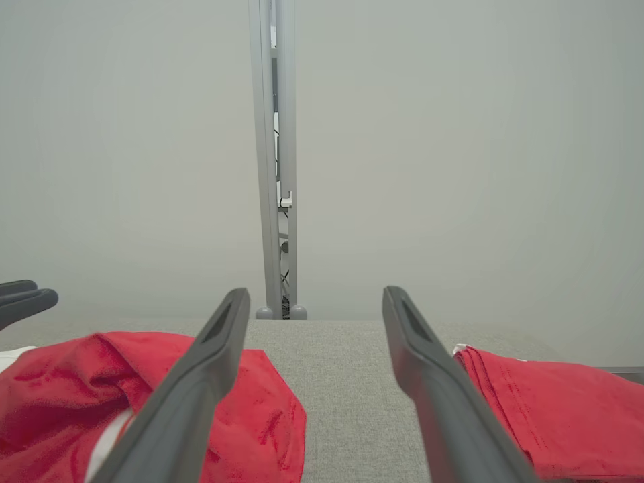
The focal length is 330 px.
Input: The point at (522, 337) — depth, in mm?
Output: 442 mm
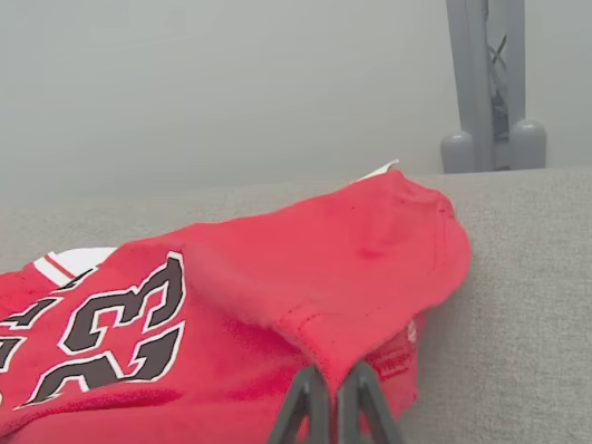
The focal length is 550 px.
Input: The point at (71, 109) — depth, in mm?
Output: 805 mm
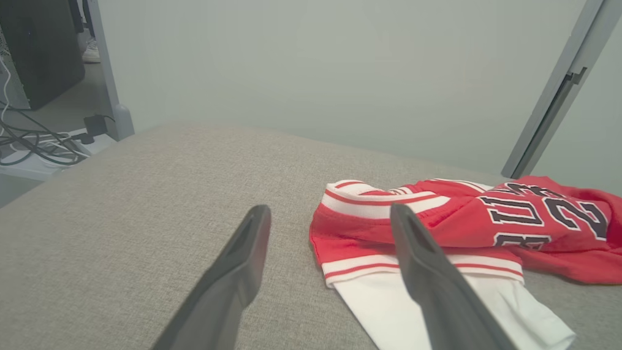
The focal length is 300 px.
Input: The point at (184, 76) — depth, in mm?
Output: 738 mm
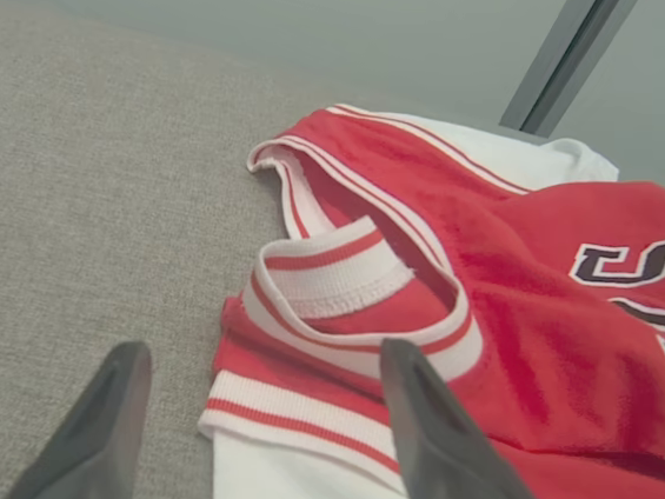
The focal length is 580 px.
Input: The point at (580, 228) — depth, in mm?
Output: 256 mm
